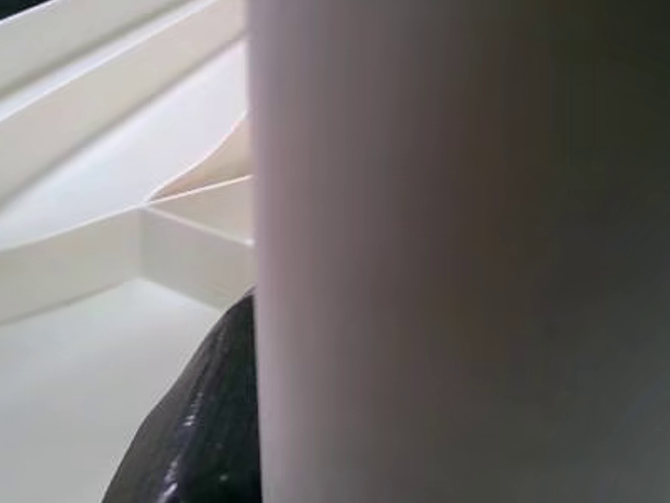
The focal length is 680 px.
**Question:** What depth does the camera see pixel (108, 287) at?
**Answer:** Roughly 27.9 centimetres.

**Question:** Please estimate how far pixel (215, 443) lies from pixel (119, 88).
**Answer:** Roughly 36.0 centimetres.

**Question:** Which object has the greater depth, pixel (103, 165) or pixel (255, 482)?
**Answer:** Pixel (103, 165).

**Question:** Checking: how far is pixel (108, 287) from pixel (96, 96)?
**Answer:** Roughly 14.3 centimetres.

**Question:** From this vantage point, how far off is pixel (96, 96)?
**Answer:** Roughly 37.5 centimetres.

**Question:** Which is closer to where the photo was taken from, pixel (215, 443) or pixel (119, 88)?
**Answer:** Pixel (215, 443).

